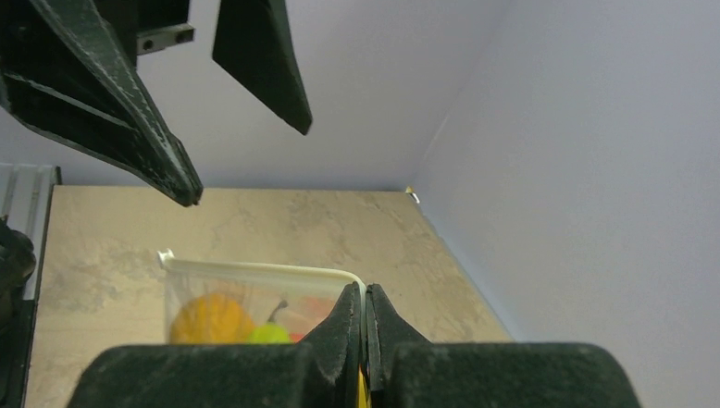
Seen from the camera, pixel <639, 64> lies at a depth of 23 in.
From where the picture was taken, pixel <16, 297> is about 19 in away.
The z-distance from the camera to pixel <62, 302> is 20 in.
